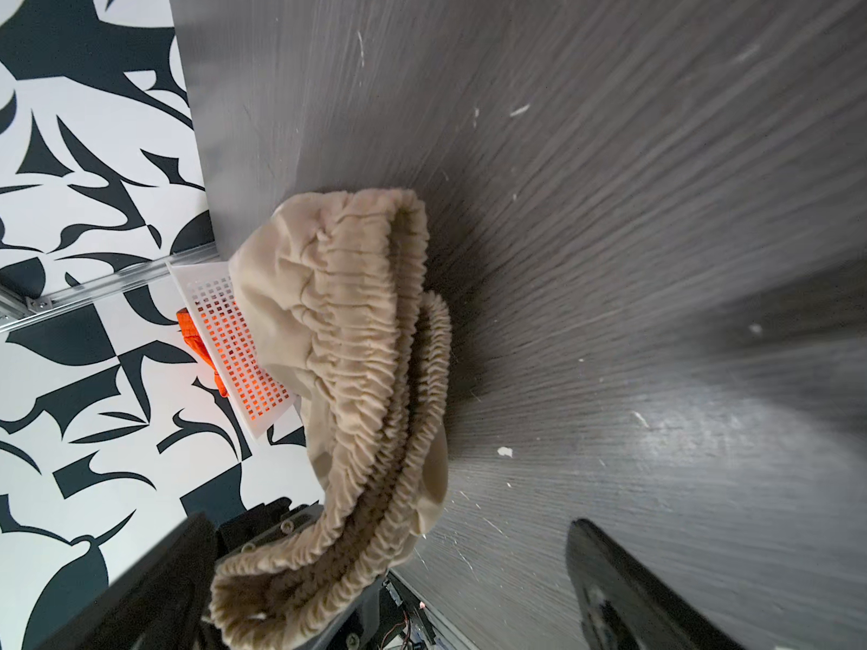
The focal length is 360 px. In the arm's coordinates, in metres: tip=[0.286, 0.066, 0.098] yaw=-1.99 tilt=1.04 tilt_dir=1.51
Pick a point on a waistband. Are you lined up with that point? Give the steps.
Waistband: at (344, 314)
Where the gripper would land if it went straight down: (587, 388)
Error right in the image ≈ -0.064 m
Error up in the image ≈ 0.013 m
Image right, in the arm's axes = (cos(yaw), sin(yaw)) = (cos(-1.99), sin(-1.99)) = (-0.407, -0.913)
Image up, in the arm's axes = (-sin(yaw), cos(yaw)) = (0.913, -0.407)
Move = error right × image right + error up × image up = -0.064 × (-0.407, -0.913) + 0.013 × (0.913, -0.407) = (0.038, 0.053) m
New position = tip + move = (0.286, 0.066) + (0.038, 0.053) = (0.324, 0.119) m
Length of the move = √(0.038² + 0.053²) = 0.065 m
Lined up (within 0.02 m)? 0.065 ≥ 0.02, so no
